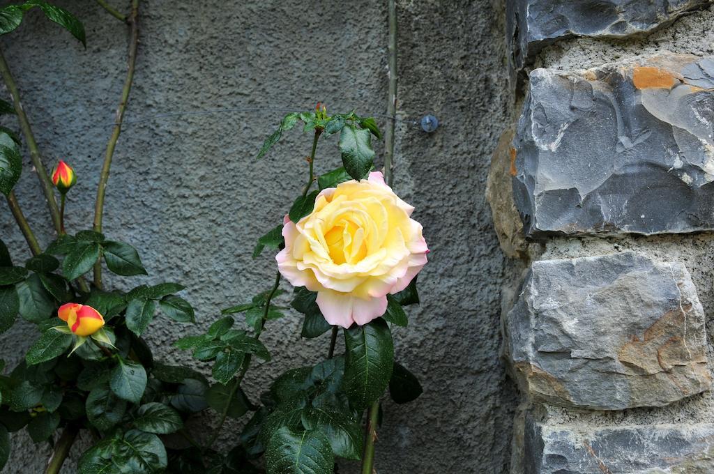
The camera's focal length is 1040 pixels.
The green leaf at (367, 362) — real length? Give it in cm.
7.1
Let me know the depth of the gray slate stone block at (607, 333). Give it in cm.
80.6
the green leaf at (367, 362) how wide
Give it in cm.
3.6
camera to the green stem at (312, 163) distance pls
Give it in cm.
86.6
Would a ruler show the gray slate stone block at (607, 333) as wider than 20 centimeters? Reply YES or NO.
NO
